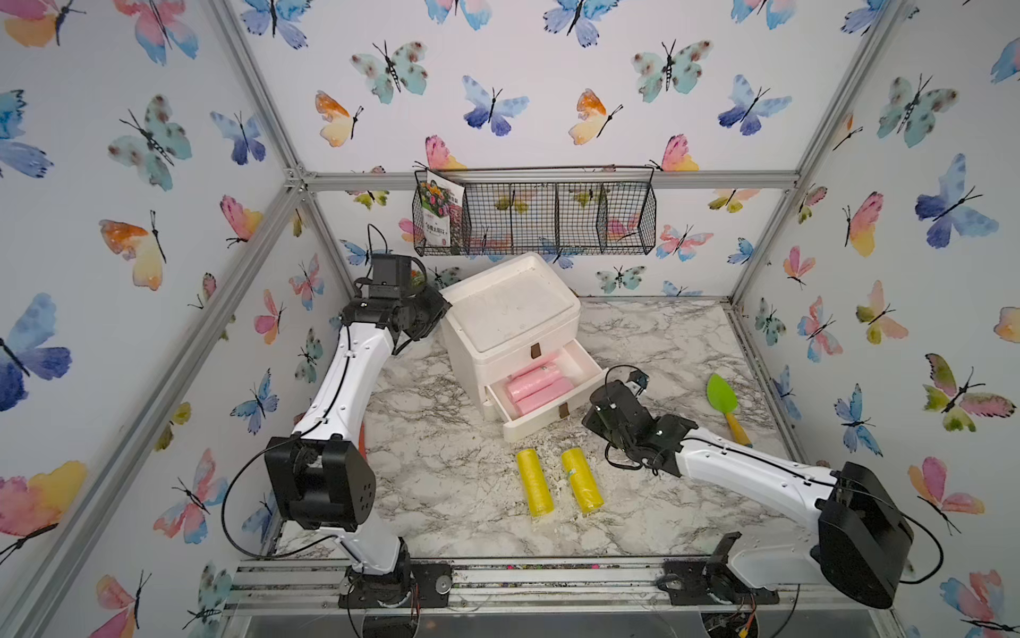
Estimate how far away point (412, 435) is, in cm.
95.3
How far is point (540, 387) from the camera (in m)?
0.89
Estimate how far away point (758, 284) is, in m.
1.19
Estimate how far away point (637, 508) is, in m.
0.85
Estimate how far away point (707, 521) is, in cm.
82.8
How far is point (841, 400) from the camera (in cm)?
85.7
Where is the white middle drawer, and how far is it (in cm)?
(526, 399), 88.0 cm
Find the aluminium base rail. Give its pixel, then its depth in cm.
(634, 583), 76.3 cm
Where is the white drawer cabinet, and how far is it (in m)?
(511, 328), 0.850 m
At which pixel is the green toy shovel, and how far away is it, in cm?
(721, 394), 101.6 cm
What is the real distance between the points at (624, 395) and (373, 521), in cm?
41.6
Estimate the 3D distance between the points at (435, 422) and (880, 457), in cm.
91.6
